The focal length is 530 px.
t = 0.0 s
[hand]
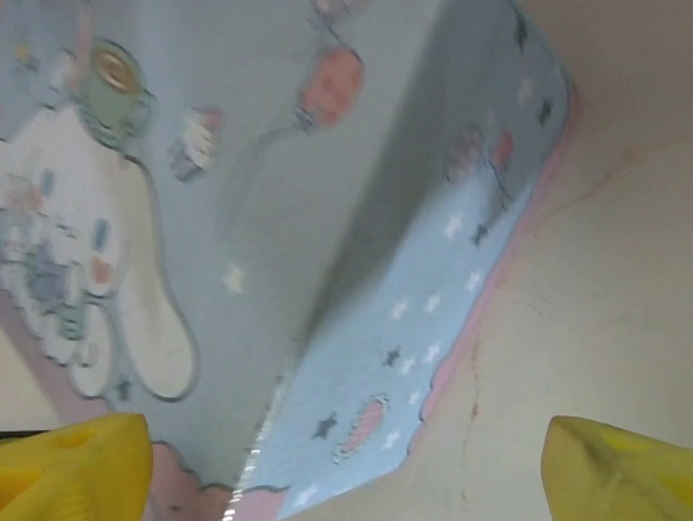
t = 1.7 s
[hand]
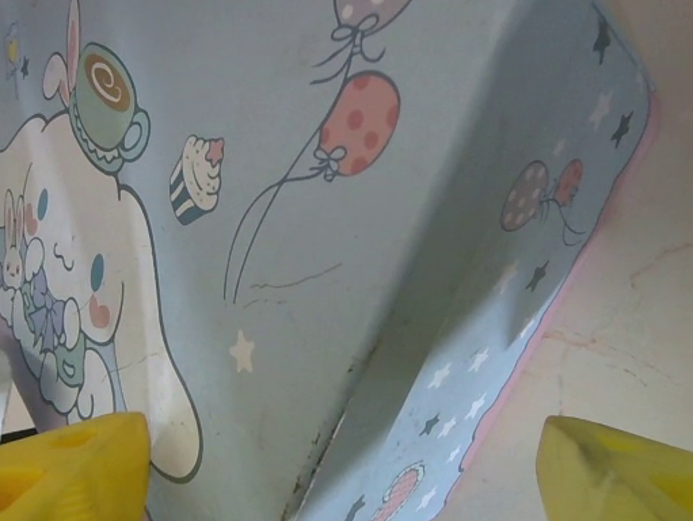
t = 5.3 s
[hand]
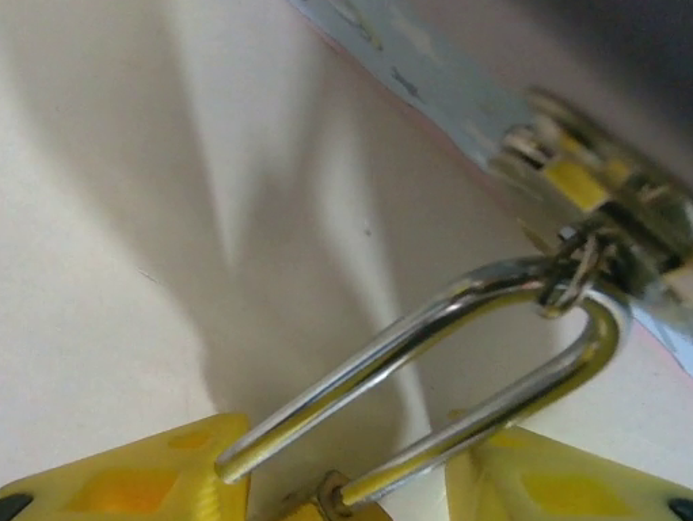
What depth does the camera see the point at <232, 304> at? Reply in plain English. The estimated depth of the point at <232, 304> from the camera is 10.3 cm.
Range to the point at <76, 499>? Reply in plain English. From where the picture was taken, the point at <76, 499> is about 6.5 cm away.
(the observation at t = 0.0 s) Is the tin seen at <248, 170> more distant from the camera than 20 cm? no
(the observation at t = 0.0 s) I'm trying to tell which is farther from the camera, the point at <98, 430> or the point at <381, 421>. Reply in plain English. As for the point at <98, 430> and the point at <381, 421>, the farther away is the point at <381, 421>.
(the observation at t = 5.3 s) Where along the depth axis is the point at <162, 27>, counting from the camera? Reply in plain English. The z-distance from the camera to the point at <162, 27> is 10.3 cm.
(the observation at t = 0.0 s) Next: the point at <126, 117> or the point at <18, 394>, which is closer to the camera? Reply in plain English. From the camera's viewpoint, the closer of the point at <126, 117> and the point at <18, 394> is the point at <126, 117>.
